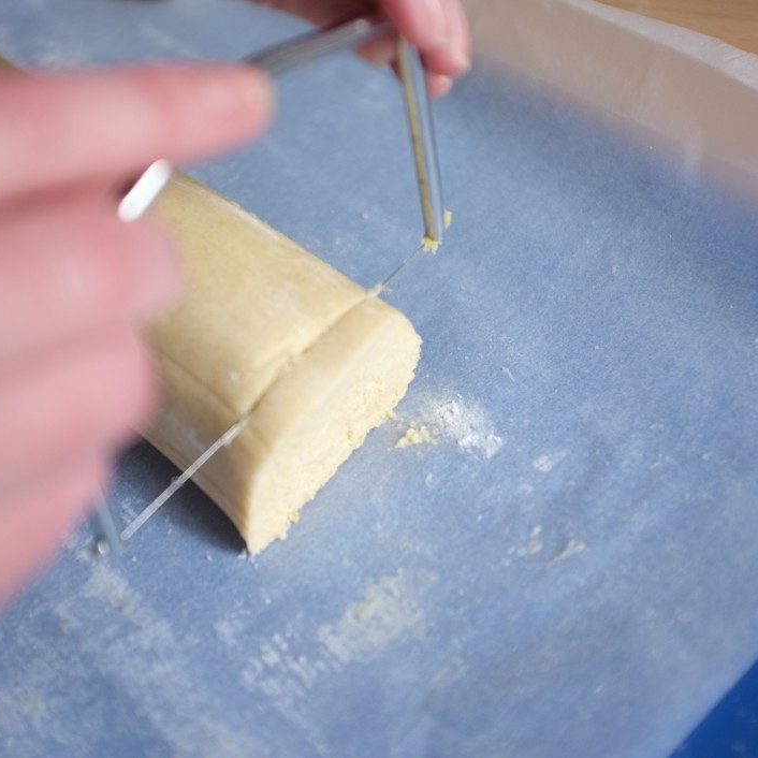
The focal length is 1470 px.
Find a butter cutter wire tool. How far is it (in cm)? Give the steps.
Location: (422, 175)
Opposite edges: (97, 549), (401, 43)
Apparent span = √((401 − 97)² + (549 − 43)²) = 590 px
True span ≈ 12.0 cm
Distance from the camera = focal length × true span ÷ apparent span = 1470 × 12.0 ÷ 590 = 29.9 cm
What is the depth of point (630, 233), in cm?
36.4
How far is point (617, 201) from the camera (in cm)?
37.0
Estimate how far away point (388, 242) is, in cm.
37.2
